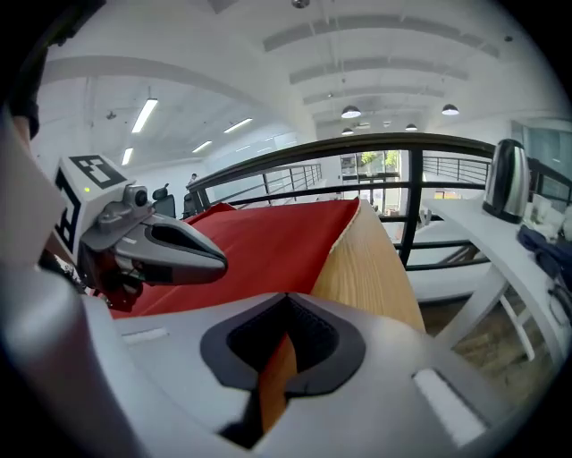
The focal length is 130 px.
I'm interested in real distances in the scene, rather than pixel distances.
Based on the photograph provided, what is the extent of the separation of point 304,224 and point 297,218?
6.4 centimetres

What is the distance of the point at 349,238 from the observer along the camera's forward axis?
27.0cm

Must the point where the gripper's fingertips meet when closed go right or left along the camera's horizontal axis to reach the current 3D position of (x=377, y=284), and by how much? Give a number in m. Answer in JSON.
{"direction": "right", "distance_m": 0.127}

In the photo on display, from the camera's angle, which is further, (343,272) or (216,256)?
(343,272)

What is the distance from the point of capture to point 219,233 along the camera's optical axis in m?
0.463

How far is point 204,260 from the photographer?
0.361ft

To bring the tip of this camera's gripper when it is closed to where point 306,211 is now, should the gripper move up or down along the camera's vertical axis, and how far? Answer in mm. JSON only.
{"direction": "up", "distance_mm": 108}

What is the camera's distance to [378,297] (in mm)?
136

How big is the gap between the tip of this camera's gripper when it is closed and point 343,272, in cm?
12.6

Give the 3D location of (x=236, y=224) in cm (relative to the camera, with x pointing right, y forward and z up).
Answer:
(-20.2, 50.7, 0.7)

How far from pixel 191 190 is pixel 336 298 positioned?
1286 mm

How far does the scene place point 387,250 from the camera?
8.00 inches

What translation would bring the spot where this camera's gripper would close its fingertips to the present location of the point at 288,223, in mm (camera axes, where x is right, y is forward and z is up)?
(7, 312, 64)

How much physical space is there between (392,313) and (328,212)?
35.0 centimetres

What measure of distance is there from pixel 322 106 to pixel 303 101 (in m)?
0.817

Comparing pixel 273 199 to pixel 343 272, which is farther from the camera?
pixel 273 199

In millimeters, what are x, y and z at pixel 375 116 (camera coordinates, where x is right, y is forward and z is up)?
(3674, 4113, 4615)

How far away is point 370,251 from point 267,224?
0.315 m

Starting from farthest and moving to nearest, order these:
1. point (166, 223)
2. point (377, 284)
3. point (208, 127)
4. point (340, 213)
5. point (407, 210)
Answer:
point (208, 127)
point (407, 210)
point (340, 213)
point (377, 284)
point (166, 223)

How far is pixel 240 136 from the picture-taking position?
501.5 centimetres

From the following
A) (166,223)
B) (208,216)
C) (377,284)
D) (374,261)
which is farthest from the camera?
(208,216)

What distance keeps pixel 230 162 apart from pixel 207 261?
7007 mm

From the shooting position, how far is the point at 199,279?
0.105 metres

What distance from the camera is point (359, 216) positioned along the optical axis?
35.5 centimetres

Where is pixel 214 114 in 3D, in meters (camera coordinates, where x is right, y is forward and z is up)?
(-2.644, 3.665, 4.068)

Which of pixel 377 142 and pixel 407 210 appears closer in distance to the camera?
pixel 377 142

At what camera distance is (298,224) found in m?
0.395
